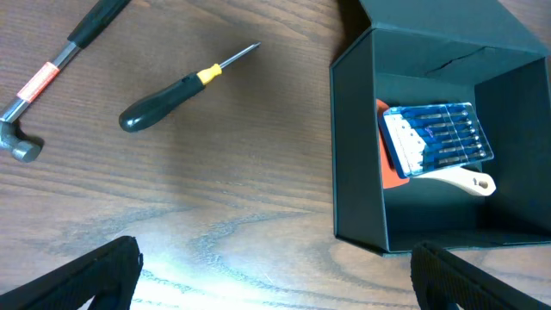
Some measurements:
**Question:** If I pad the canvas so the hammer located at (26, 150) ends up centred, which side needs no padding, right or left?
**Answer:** right

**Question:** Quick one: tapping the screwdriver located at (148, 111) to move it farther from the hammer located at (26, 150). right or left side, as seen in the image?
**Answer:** left

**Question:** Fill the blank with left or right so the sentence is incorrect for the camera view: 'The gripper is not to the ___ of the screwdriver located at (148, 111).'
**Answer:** right

